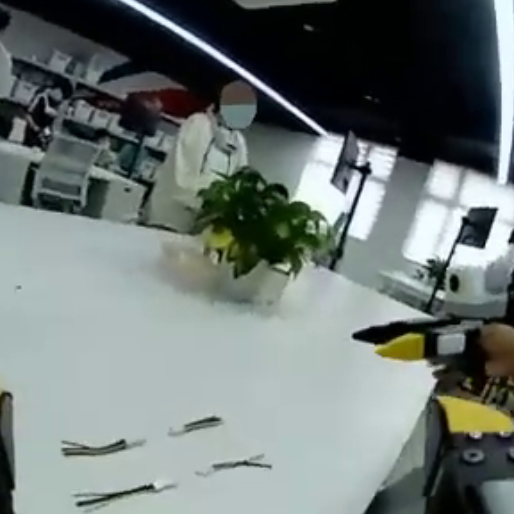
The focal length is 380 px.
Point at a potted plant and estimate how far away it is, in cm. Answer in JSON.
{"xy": [261, 236], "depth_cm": 91.6}
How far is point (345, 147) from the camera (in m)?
2.236
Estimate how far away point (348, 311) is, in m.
1.205
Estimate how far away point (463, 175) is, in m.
4.630
